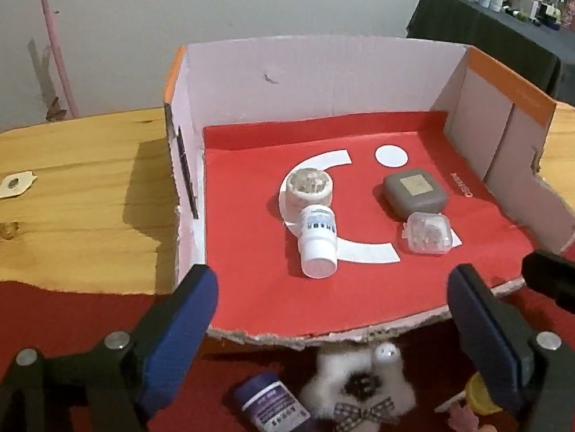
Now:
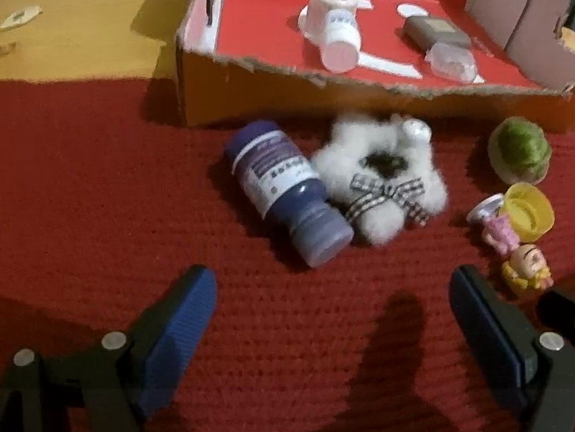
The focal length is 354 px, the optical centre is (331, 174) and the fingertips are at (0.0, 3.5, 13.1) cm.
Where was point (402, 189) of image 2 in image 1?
[376, 410]
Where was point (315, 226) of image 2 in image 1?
out of view
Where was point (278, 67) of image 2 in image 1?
[263, 339]
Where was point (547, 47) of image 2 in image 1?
[524, 185]
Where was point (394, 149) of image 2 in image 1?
[370, 370]
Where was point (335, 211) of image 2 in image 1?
out of view
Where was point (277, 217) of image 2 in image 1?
out of view
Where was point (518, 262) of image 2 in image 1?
out of view
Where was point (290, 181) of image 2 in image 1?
[287, 428]
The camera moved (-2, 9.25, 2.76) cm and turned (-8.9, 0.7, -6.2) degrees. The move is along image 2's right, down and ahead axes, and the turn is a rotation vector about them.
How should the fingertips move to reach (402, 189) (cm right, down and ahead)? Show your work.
In image 1: (376, 410)
Lens distortion: too large to triangulate
Estimated depth ≈ 14.3 cm
Right of the camera = (x − centre x) × depth / focal length = (402 − 331) × 14.3 / 354 = 2.9 cm
Down from the camera = (y − centre y) × depth / focal length = (189 − 174) × 14.3 / 354 = 0.6 cm
Offset = (right, down, depth) − fingertips = (2.9, 0.6, 14.3) − (0.0, 3.5, 13.1) = (2.9, -2.9, 1.2) cm
Would closing now pinch that exact spot? no
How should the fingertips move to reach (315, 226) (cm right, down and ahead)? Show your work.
In image 1: out of view, so can't triangulate
Estimated depth ≈ 12.2 cm
Right of the camera = (x − centre x) × depth / focal length = (315 − 331) × 12.2 / 354 = -0.6 cm
Down from the camera = (y − centre y) × depth / focal length = (226 − 174) × 12.2 / 354 = 1.8 cm
Offset = (right, down, depth) − fingertips = (-0.6, 1.8, 12.2) − (0.0, 3.5, 13.1) = (-0.6, -1.7, -0.9) cm
Would closing now pinch that exact spot? no
